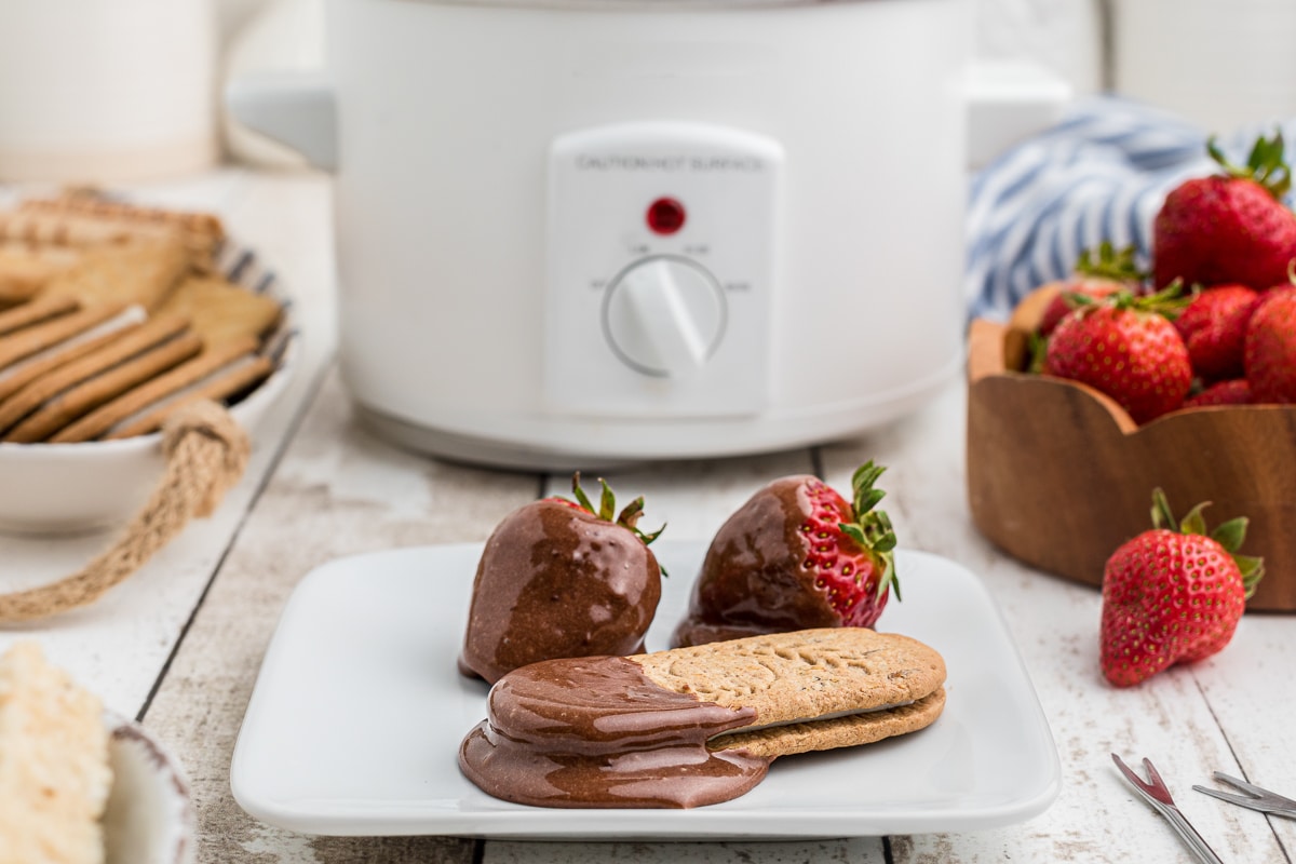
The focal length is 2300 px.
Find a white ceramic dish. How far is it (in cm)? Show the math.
Pixel: (413, 715)
Opposite edges: (251, 702), (1048, 734)
Apparent size = sqrt((1048 - 251)^2 + (734 - 702)^2) = 798 px
Physical size ≈ 15.8 cm
Distance = focal length * physical size / apparent size = 2300 * 15.8 / 798 = 45.5 cm
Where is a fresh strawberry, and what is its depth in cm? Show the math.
Pixel: (796, 561)
Opposite edges: (676, 629), (889, 520)
Apparent size = sqrt((889 - 676)^2 + (629 - 520)^2) = 239 px
Physical size ≈ 5.0 cm
Distance = focal length * physical size / apparent size = 2300 * 5.0 / 239 = 48.1 cm
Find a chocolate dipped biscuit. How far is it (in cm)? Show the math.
Pixel: (696, 716)
Opposite edges: (459, 759), (941, 674)
Apparent size = sqrt((941 - 459)^2 + (759 - 674)^2) = 489 px
Physical size ≈ 9.3 cm
Distance = focal length * physical size / apparent size = 2300 * 9.3 / 489 = 43.7 cm
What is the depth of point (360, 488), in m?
0.636
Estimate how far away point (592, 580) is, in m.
0.464
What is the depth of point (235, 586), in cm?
57.0
